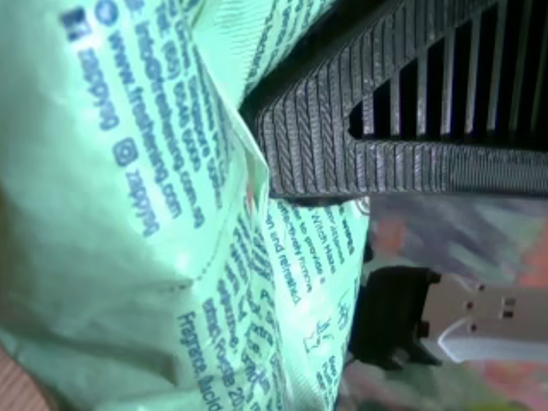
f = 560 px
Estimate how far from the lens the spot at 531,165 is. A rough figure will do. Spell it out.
Nine centimetres.
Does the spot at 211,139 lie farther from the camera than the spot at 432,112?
Nope.
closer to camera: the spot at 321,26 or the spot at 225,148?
The spot at 225,148.
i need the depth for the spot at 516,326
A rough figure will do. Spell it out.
Forty-two centimetres.
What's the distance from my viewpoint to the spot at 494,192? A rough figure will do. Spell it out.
Nine centimetres.
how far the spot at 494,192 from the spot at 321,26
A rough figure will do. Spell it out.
Four centimetres.
